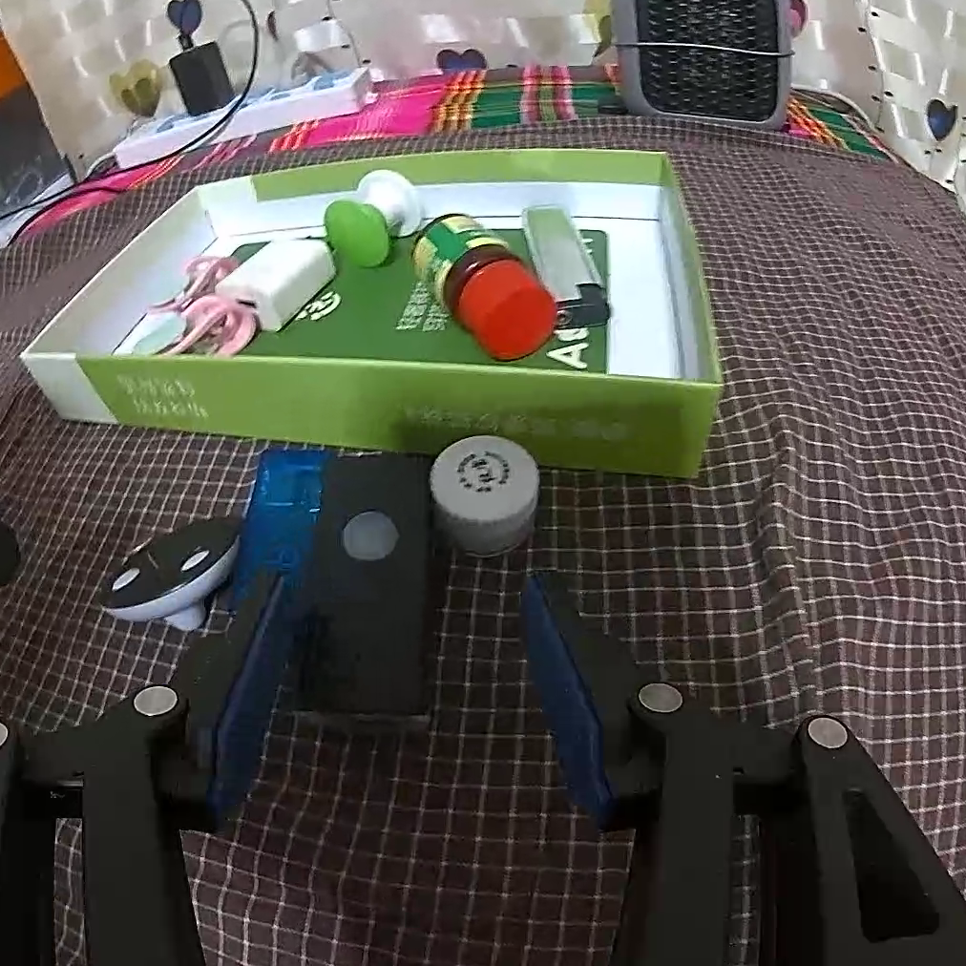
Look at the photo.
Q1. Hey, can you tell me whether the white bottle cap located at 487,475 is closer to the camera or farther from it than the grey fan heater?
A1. closer

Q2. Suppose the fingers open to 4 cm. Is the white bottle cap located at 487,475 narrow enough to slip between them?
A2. yes

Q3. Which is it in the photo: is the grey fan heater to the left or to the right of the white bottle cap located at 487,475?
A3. right

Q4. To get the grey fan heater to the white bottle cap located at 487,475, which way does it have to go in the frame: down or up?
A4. down

